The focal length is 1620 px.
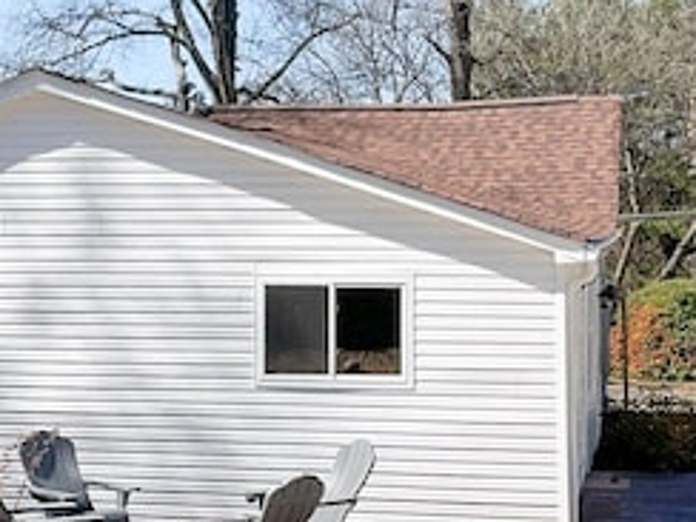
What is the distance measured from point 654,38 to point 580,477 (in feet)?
72.8

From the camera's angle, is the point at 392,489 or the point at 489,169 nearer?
the point at 392,489

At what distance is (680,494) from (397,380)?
12.6 ft

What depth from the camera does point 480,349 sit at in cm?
1204

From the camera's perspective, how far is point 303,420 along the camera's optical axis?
1229cm

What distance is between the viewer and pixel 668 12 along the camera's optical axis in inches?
1435

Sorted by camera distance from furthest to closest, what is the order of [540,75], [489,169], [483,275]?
[540,75] > [489,169] > [483,275]

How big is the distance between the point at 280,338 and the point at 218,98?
730 inches

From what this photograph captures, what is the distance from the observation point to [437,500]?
12137 mm

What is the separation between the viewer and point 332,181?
1215 centimetres

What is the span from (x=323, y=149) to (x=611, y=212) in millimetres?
2672

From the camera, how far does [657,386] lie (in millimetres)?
26551

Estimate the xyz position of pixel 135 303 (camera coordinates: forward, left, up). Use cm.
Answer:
(1258, 165, -33)

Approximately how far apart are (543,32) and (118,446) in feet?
80.5

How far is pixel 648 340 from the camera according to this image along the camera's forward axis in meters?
28.1

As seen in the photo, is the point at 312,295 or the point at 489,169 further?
the point at 489,169

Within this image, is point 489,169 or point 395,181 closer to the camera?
point 395,181

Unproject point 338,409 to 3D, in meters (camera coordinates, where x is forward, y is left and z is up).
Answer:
(12.26, 0.08, -1.11)

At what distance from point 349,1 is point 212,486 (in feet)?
74.0

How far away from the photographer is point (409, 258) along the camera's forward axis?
1212 centimetres

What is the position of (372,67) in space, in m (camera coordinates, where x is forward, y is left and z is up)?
(36.42, -0.50, 4.27)

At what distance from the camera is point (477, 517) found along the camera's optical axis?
12075mm

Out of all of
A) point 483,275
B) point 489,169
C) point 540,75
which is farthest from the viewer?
point 540,75
